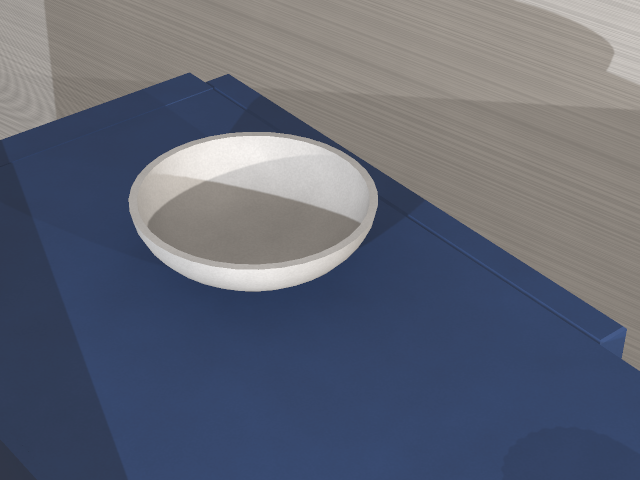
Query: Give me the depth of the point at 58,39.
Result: The point at 58,39 sits about 109.4 cm away.
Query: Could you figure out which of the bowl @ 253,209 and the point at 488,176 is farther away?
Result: Probably the point at 488,176.
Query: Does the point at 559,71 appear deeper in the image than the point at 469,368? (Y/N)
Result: Y
